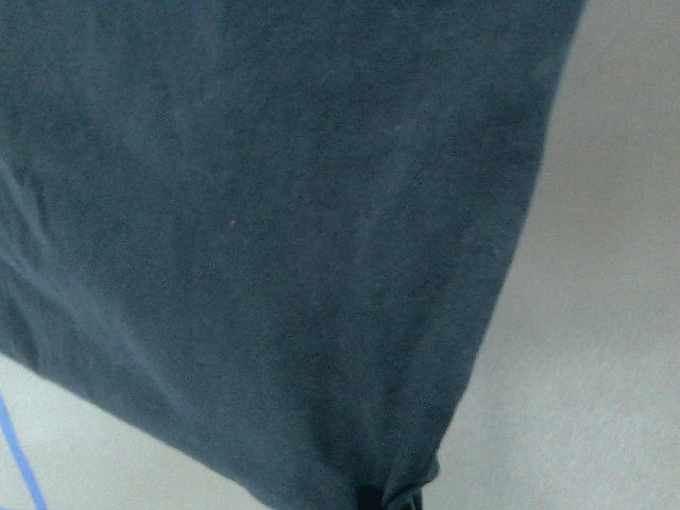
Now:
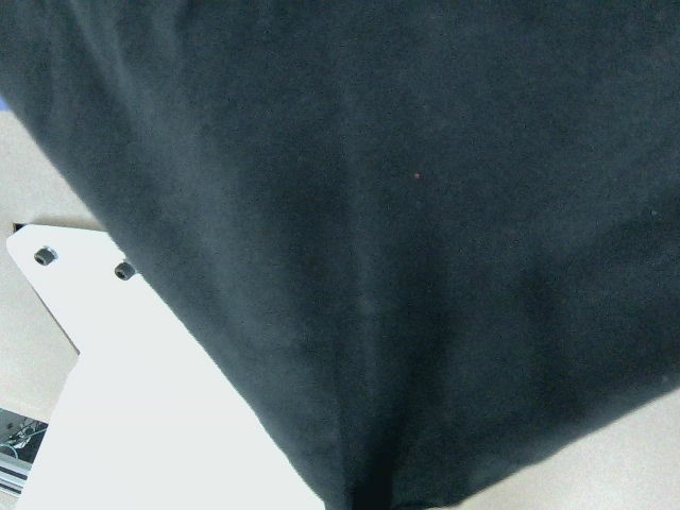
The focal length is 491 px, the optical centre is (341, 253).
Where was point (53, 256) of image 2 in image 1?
out of view
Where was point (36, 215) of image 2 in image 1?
out of view
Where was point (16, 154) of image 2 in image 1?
out of view
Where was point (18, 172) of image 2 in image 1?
out of view
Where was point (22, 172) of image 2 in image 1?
out of view
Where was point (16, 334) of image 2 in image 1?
out of view
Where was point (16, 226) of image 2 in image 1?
out of view
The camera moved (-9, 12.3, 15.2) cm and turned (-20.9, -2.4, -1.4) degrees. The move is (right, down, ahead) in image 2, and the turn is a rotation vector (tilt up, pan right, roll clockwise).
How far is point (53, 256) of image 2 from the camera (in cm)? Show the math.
In image 1: out of view, so can't triangulate
Depth by eye ≈ 29.3 cm
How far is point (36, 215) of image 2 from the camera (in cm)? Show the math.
In image 1: out of view, so can't triangulate
Depth by eye ≈ 29.5 cm
